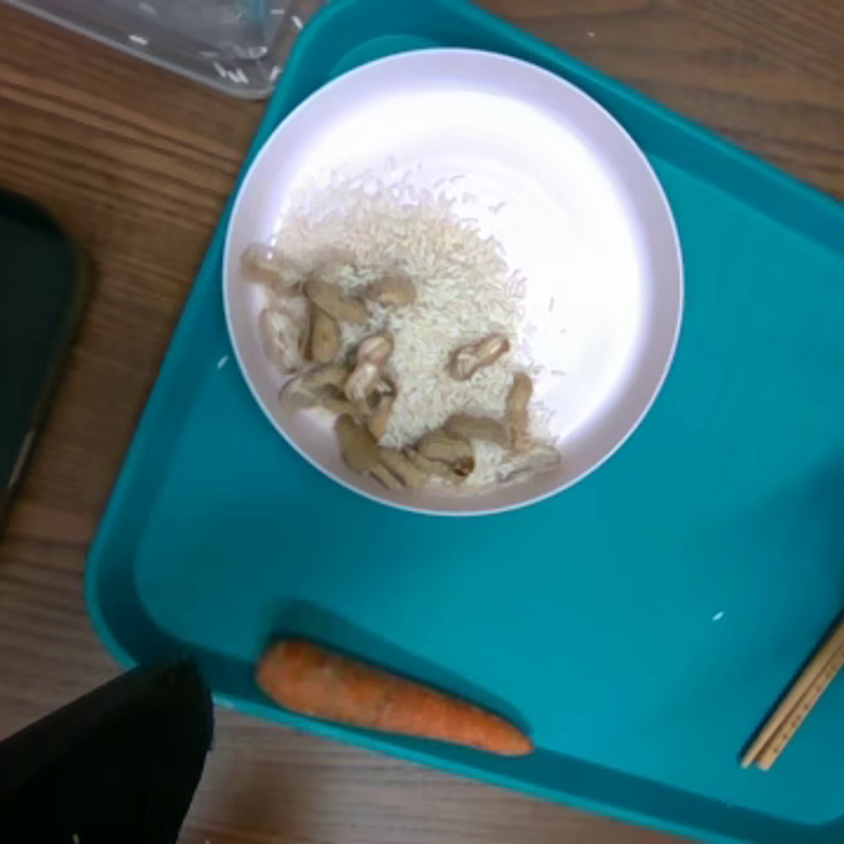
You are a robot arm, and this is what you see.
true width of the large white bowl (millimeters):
186
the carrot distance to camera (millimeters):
305
